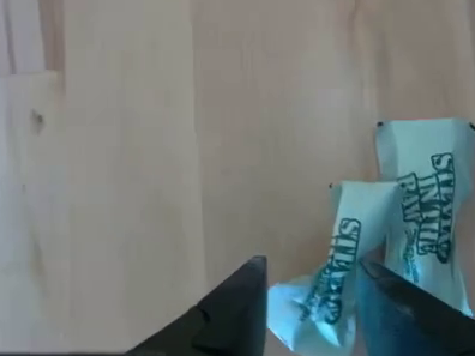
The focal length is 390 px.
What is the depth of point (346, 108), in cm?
12.5
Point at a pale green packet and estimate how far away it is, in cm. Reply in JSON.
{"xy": [312, 320], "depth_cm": 11.3}
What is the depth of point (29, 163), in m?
0.13
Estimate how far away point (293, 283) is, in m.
0.12
